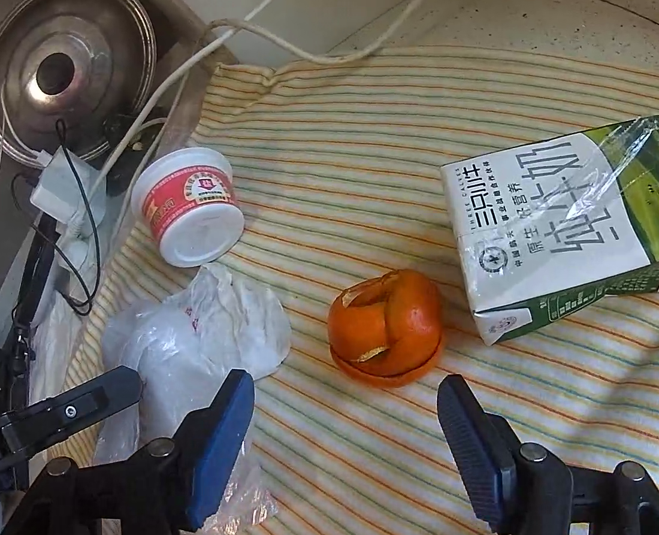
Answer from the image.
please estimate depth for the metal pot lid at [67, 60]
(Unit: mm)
Approx. 362 millimeters
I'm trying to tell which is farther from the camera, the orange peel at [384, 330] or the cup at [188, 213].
The cup
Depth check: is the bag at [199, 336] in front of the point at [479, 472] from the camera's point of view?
No
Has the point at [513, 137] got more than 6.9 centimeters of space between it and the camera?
Yes
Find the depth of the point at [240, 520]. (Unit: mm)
Approx. 149 millimeters
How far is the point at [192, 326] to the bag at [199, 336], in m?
Approx. 0.010 meters
